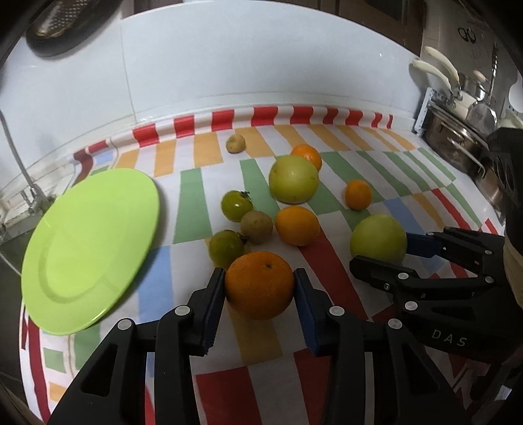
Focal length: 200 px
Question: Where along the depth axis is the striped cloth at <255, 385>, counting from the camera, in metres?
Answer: 0.098 metres

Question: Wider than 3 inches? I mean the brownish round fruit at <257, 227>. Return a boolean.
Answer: False

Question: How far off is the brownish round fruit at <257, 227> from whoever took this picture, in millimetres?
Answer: 159 millimetres

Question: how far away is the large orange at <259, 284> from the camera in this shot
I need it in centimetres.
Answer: 9.9 centimetres

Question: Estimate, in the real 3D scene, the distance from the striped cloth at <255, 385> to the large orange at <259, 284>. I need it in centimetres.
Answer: 7.3 centimetres

